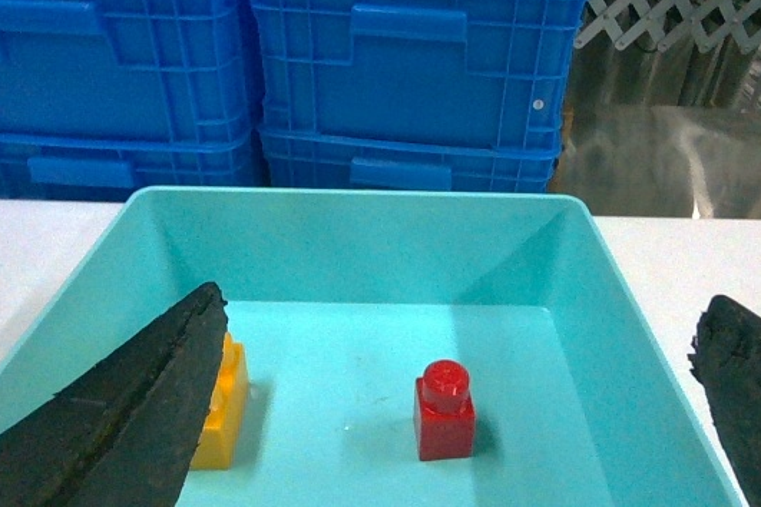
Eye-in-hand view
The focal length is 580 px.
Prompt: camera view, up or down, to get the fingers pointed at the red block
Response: down

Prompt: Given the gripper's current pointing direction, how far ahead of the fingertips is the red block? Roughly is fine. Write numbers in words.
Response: one hundred thirty-one millimetres

